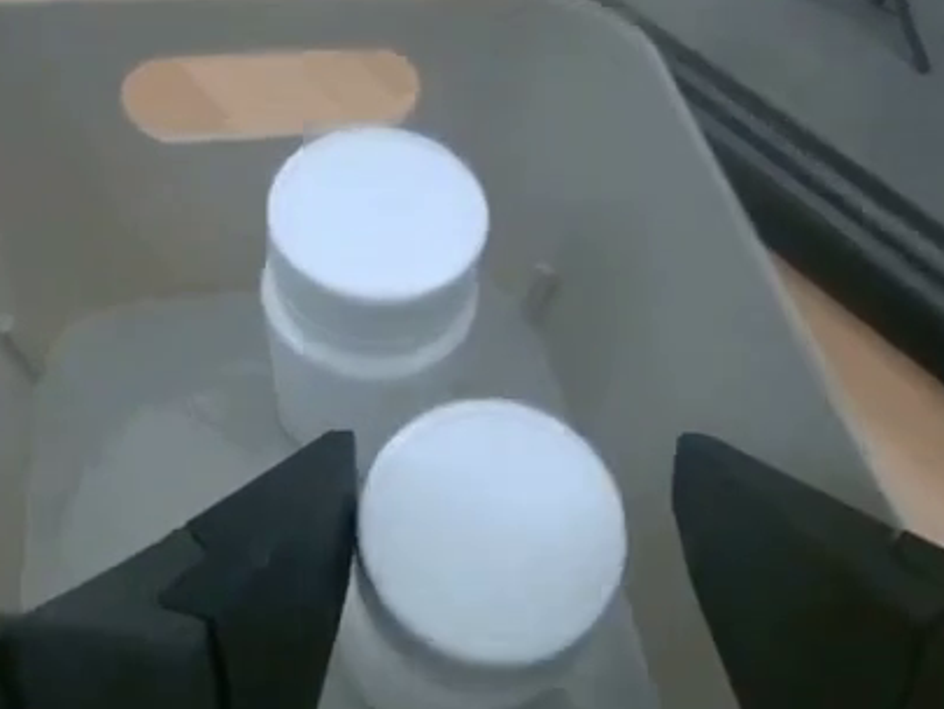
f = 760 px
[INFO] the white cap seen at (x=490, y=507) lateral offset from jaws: 5 mm to the left
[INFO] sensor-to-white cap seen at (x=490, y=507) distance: 99 mm
